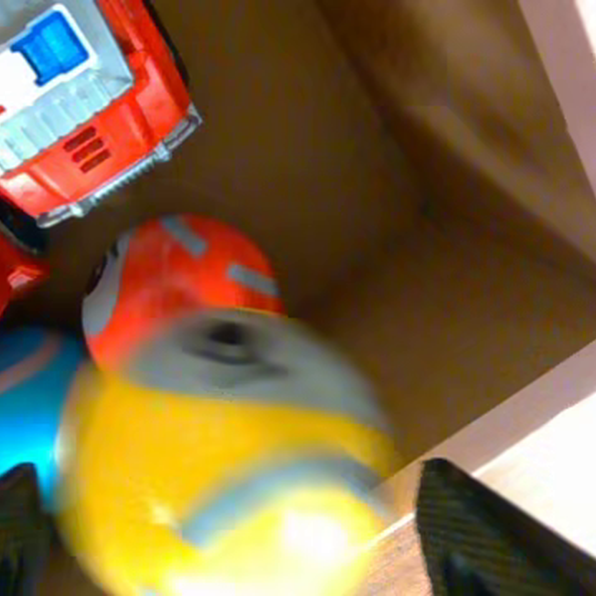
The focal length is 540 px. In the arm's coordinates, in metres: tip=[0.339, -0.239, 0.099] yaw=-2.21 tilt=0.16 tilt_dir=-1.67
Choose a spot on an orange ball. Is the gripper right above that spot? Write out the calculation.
Orange ball: at (186, 265)
Spot straight below the gripper: (231, 489)
Gap right in the image ≈ -0.005 m
Gap up in the image ≈ 0.024 m
Image right, in the arm's axes = (cos(yaw), sin(yaw)) = (cos(-2.21), sin(-2.21)) = (-0.597, -0.803)
Image up, in the arm's axes = (-sin(yaw), cos(yaw)) = (0.803, -0.597)
Move = gap right × image right + gap up × image up = -0.005 × (-0.597, -0.803) + 0.024 × (0.803, -0.597) = (0.022, -0.010) m
New position = tip + move = (0.339, -0.239) + (0.022, -0.010) = (0.361, -0.249) m
Distance to move = √(0.022² + (-0.010)²) = 0.024 m
Lined up (within 0.02 m)? 0.024 ≥ 0.02, so no
